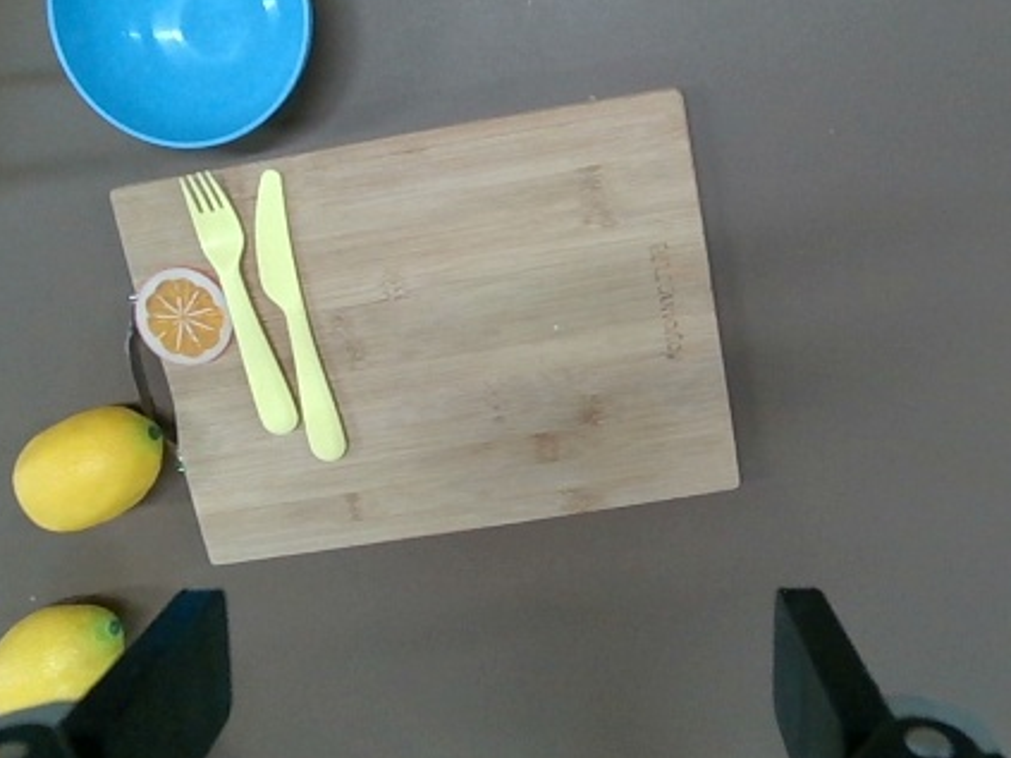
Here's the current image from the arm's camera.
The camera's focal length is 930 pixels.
How wide is the orange slice, for grasping purposes? -> approx. 5.6 centimetres
Need depth of the cutting board from the camera. -> approx. 52.7 centimetres
